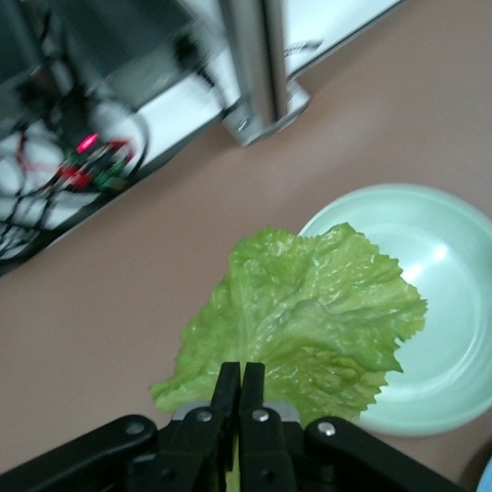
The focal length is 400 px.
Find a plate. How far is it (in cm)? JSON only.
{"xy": [479, 306], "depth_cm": 32.1}
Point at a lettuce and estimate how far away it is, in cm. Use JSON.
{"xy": [309, 319], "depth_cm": 17.6}
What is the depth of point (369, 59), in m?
0.421
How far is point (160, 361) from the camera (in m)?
0.349
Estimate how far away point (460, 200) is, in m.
0.364
